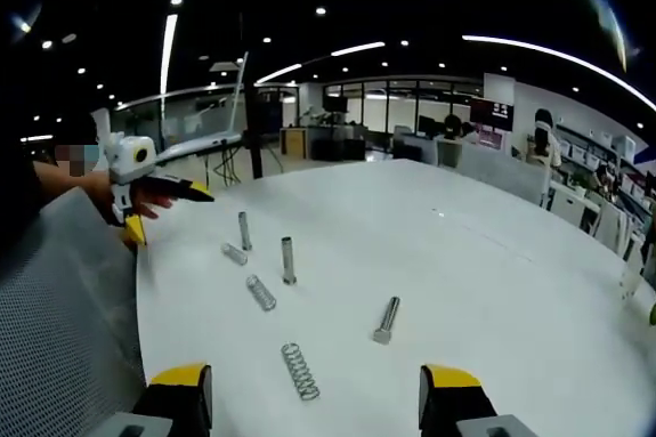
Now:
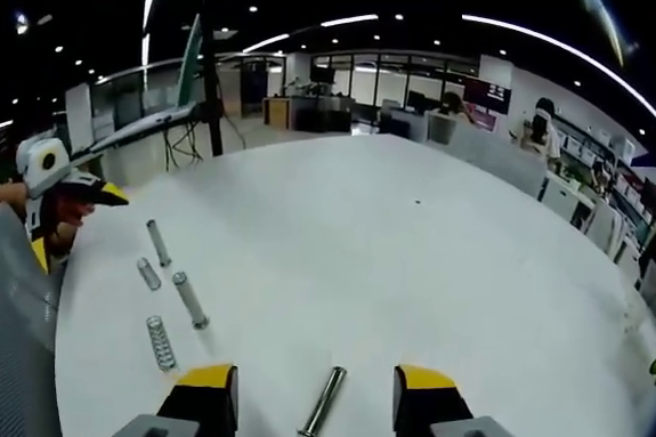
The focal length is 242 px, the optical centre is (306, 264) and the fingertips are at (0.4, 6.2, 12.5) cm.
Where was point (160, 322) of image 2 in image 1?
[256, 279]
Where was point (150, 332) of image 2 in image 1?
[249, 287]
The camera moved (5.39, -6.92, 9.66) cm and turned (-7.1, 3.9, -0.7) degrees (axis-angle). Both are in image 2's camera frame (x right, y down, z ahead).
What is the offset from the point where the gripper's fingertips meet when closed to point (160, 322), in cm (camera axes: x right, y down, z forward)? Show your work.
Match in image 1: (256, 279)
Lens distortion: too large to triangulate
Estimated depth ≈ 19.2 cm
Right of the camera ≈ -13.7 cm
Down from the camera ≈ 5.4 cm
Offset = (right, down, depth) - fingertips = (-13.7, 5.4, 19.2) - (0.4, 6.2, 12.5) = (-14.1, -0.8, 6.7) cm
If I closed now, would that point be between the fingertips? no
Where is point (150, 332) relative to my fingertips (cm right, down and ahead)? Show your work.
Match in image 1: (249, 287)
Lens distortion: too large to triangulate
Estimated depth ≈ 18.2 cm
Right of the camera ≈ -14.3 cm
Down from the camera ≈ 6.3 cm
Offset = (right, down, depth) - fingertips = (-14.3, 6.3, 18.2) - (0.4, 6.2, 12.5) = (-14.7, 0.1, 5.7) cm
If I closed now, would that point be between the fingertips? no
